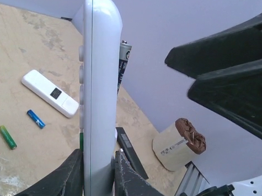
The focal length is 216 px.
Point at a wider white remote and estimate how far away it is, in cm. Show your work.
Location: (49, 93)
Edge pixels: (25, 74), (75, 112)
Apparent span = √((75 - 25)² + (112 - 74)²) = 63 px
Physical span ≈ 13.3 cm
Depth = focal length × physical span / apparent span = 216 × 13.3 / 63 = 45.6 cm
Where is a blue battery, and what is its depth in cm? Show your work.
Location: (35, 119)
Edge pixels: (28, 110), (43, 127)
Apparent span = √((43 - 28)² + (127 - 110)²) = 23 px
Physical span ≈ 4.5 cm
Depth = focal length × physical span / apparent span = 216 × 4.5 / 23 = 42.3 cm
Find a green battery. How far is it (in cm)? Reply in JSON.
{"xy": [7, 136], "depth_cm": 34.8}
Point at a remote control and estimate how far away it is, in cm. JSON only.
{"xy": [100, 126], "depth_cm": 11.2}
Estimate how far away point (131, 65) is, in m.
0.80
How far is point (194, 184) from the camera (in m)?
0.69
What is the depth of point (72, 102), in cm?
50.0
